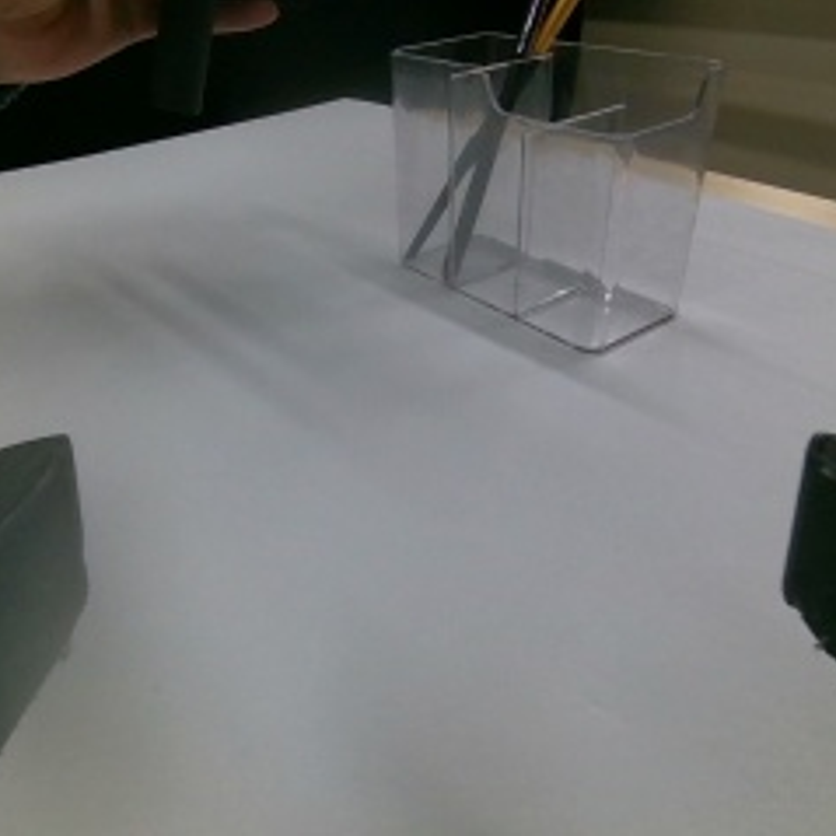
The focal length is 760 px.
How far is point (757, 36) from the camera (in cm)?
137.5
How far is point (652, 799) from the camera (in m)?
0.156
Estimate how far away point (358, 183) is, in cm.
49.8
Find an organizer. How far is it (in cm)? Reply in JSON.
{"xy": [550, 145], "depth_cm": 27.7}
